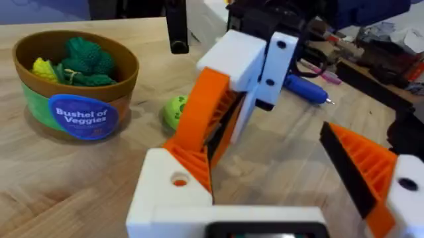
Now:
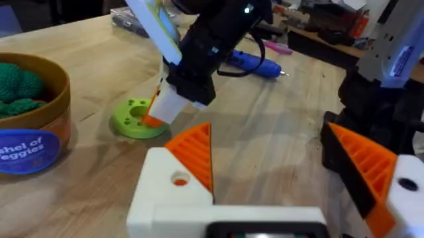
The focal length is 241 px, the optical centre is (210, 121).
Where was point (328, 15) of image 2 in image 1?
[384, 53]
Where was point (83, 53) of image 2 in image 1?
[145, 46]
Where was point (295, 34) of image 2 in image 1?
[345, 66]
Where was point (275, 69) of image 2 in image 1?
[322, 95]
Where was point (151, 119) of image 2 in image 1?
hidden
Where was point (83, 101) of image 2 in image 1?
[139, 88]
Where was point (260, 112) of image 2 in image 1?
[300, 133]
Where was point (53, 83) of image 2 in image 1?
[124, 67]
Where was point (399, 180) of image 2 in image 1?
on the gripper
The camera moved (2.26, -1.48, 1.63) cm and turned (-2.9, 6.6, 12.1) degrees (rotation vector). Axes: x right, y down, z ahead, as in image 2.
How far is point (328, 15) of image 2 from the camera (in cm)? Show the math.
Same point in image 1: (384, 53)
Lens distortion: small
With the camera's turn undone = (384, 53) rotated by (2.9, -6.6, -12.1) degrees = (330, 14)
Parallax in x = 330 - 328 = 2 px, too small to triangulate
Depth ~ 186.0 cm
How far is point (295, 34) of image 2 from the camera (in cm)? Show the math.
Same point in image 1: (345, 66)
Lens distortion: small
With the camera's turn undone = (345, 66) rotated by (2.9, -6.6, -12.1) degrees = (298, 33)
Parallax in x = 298 - 295 = 3 px, too small to triangulate
Depth ~ 187.2 cm
